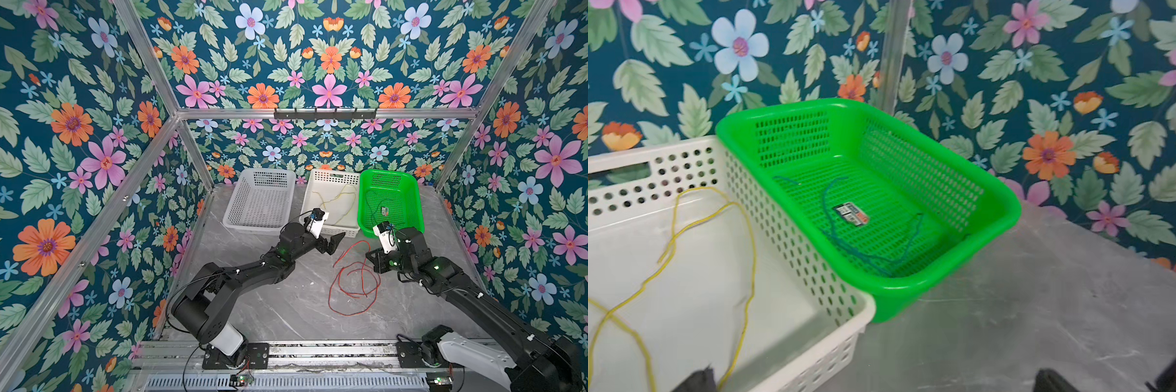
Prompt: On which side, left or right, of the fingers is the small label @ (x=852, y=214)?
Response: left

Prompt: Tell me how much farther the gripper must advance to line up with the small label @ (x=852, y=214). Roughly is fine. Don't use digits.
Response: fourteen inches

